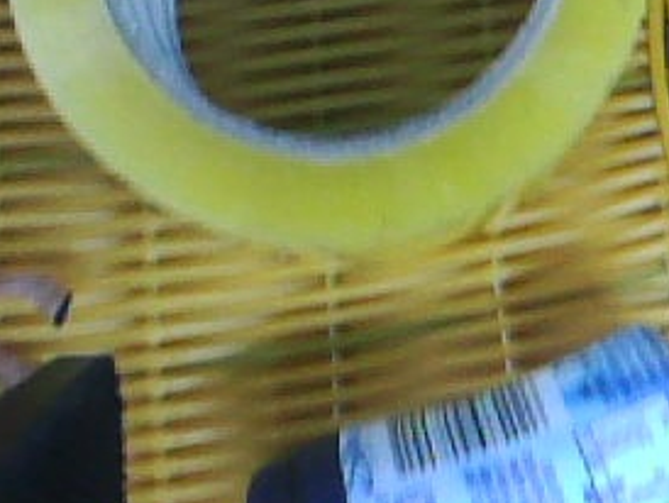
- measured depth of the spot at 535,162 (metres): 0.198
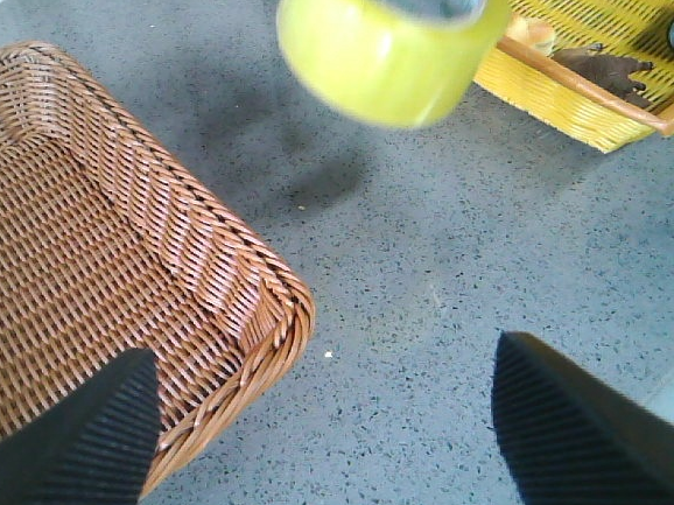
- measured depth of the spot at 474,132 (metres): 0.428
